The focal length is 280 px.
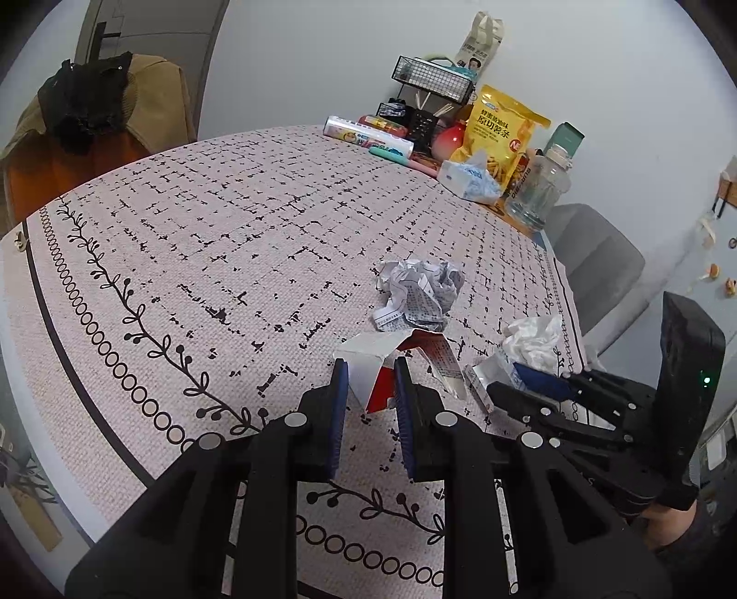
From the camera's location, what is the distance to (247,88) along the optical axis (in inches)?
43.02

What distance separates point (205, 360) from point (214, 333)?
0.066 ft

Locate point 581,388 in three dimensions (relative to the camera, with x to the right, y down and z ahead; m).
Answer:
(0.154, 0.068, 0.154)

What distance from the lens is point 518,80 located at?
676 millimetres

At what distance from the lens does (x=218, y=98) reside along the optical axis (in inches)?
46.41

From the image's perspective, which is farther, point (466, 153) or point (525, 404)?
point (466, 153)

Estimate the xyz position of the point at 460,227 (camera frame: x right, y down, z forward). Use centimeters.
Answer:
(14.6, -10.7, 42.1)

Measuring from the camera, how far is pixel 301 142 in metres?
0.473

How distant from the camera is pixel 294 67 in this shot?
3.143ft

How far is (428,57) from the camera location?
70.7cm

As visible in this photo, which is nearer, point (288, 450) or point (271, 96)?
point (288, 450)

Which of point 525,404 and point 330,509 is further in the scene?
point 525,404

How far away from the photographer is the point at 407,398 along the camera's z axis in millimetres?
90

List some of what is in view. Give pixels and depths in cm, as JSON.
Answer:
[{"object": "torn red-and-white carton", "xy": [385, 369], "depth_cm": 11.8}, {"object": "crumpled white tissue", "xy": [535, 341], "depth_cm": 21.7}, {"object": "patterned tablecloth", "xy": [207, 240], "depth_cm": 21.5}, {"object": "crumpled printed paper ball", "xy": [419, 295], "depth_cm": 19.0}]

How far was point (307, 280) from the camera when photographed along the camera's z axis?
0.731ft

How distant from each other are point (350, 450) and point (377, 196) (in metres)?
0.335

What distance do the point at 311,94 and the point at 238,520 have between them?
1.373 metres

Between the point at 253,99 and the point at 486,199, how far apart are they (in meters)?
1.296
